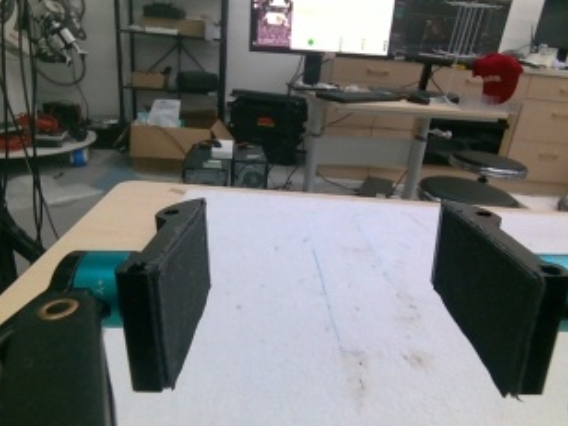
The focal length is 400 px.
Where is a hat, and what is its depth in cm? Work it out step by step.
Pixel: (500, 69)
Edge pixels: (490, 54), (508, 96)
Apparent size = √((508 - 490)² + (96 - 54)²) = 46 px
Real size ≈ 18.9 cm
Depth = focal length × real size / apparent size = 400 × 18.9 / 46 = 164.3 cm
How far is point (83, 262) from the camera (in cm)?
7.6
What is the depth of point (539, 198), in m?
2.744
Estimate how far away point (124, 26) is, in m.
2.884
